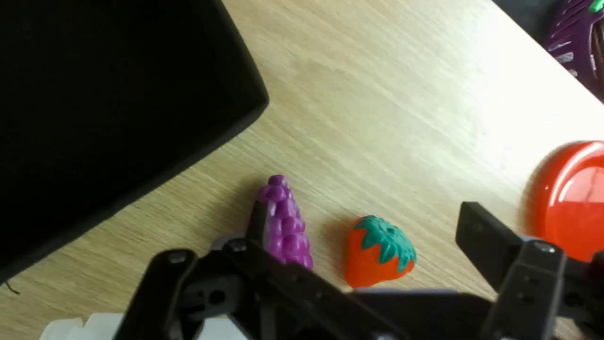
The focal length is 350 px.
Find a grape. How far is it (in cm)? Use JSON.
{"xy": [288, 227], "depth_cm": 19.7}
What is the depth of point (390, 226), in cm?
23.0
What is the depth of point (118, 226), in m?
0.202
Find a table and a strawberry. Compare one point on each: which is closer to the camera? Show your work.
Table: pixel (373, 122), depth ≈ 24.5 cm
Strawberry: pixel (375, 260), depth ≈ 20.7 cm
Depths: 20.7 < 24.5
Closer to the camera: strawberry
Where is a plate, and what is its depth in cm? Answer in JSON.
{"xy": [576, 222], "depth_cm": 30.6}
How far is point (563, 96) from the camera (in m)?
0.297
